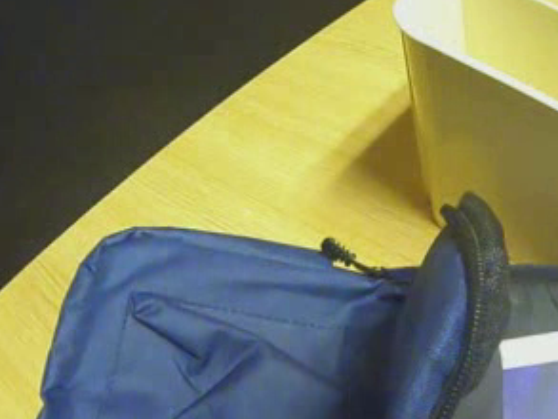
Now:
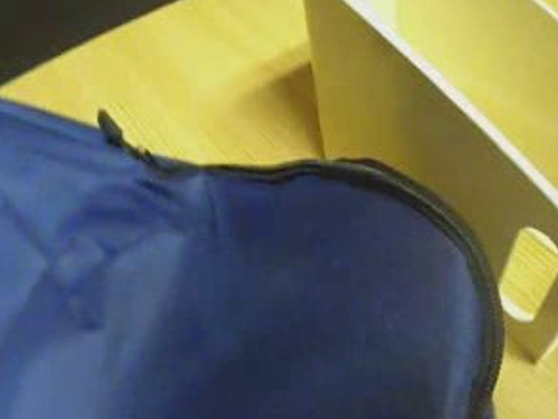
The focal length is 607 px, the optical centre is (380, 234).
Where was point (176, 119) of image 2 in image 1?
[273, 220]
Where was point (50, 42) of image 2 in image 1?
[114, 166]
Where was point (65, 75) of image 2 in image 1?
[133, 198]
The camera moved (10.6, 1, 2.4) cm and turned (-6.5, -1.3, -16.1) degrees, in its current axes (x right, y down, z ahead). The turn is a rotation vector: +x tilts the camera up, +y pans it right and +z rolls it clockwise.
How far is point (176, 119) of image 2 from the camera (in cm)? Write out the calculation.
Same point in image 1: (273, 220)
Lens distortion: too large to triangulate
Depth ≈ 46.7 cm
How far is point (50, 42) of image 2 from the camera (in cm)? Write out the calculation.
Same point in image 1: (114, 166)
Lens distortion: too large to triangulate
Depth ≈ 46.8 cm
